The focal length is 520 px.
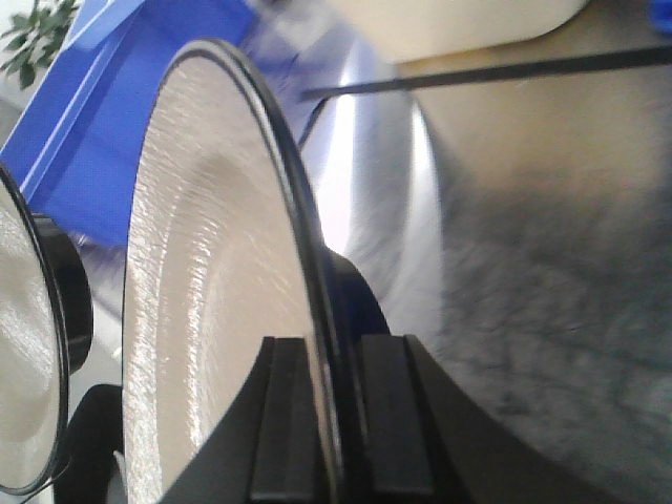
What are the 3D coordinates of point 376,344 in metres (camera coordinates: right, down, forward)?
(0.008, 0.021, 0.104)

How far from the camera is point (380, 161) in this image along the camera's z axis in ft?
1.64

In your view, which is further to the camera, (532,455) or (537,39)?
(537,39)

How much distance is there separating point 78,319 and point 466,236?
265mm

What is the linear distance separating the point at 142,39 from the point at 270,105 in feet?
1.93

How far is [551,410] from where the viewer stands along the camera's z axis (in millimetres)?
302

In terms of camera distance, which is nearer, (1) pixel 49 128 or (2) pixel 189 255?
(2) pixel 189 255

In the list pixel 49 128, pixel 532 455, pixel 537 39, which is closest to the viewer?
pixel 532 455

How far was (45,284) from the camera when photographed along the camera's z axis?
265 millimetres

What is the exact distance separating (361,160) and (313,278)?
42.4cm

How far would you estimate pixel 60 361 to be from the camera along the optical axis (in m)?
0.27

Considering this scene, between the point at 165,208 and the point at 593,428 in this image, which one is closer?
the point at 165,208

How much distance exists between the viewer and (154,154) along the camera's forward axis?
22.2 cm

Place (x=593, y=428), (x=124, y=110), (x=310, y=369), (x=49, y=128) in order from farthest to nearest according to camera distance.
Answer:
(x=49, y=128)
(x=124, y=110)
(x=593, y=428)
(x=310, y=369)

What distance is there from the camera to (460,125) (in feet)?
1.49

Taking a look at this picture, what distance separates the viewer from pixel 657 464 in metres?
0.26

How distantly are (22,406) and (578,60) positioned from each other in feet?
1.49

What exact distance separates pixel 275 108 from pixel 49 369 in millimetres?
238

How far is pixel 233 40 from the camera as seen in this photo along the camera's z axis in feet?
2.68

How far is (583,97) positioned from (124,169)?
500mm

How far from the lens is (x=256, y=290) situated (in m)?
0.18

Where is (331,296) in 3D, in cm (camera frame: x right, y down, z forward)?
(-0.1, 1.2, 10.5)

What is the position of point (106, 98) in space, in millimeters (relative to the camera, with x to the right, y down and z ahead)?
(-269, -165, 618)
